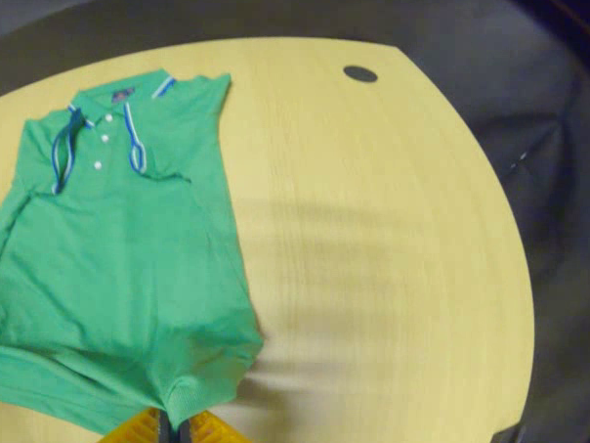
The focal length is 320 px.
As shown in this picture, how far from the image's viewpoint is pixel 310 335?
10.23 inches

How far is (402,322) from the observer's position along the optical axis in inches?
10.91

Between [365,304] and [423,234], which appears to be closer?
[365,304]

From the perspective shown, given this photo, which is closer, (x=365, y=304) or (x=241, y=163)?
(x=365, y=304)

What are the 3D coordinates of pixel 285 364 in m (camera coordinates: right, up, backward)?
(0.000, -0.136, -0.244)

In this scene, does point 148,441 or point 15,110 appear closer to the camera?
point 148,441

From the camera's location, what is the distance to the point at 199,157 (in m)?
0.34

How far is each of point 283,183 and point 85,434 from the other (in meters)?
0.36

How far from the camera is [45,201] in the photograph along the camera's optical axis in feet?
0.96

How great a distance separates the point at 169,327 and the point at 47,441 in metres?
0.20

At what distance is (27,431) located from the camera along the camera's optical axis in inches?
6.27

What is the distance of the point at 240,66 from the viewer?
45.2cm

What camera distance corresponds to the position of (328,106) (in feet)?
1.35

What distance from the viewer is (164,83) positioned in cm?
40.8

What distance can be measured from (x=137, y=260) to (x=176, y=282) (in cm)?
4.9

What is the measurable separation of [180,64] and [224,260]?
16.04 inches

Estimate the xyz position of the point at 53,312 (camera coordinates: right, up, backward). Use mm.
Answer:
(-235, -99, -227)

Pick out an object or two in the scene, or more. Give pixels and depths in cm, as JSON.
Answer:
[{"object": "wooden table", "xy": [389, 262], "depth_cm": 30.5}, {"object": "green polo shirt", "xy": [115, 272], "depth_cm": 26.3}]
